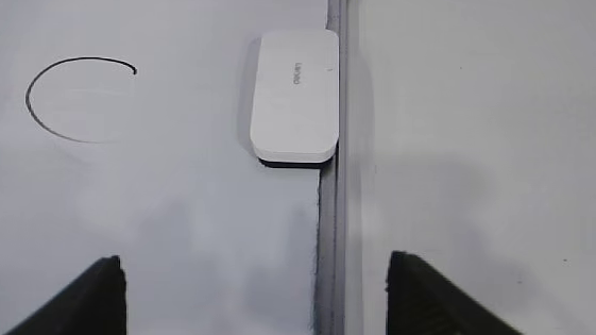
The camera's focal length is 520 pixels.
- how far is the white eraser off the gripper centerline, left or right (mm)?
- right: 35 mm
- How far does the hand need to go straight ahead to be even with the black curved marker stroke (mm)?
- about 324 mm
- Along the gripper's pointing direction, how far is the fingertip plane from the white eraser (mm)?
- about 268 mm
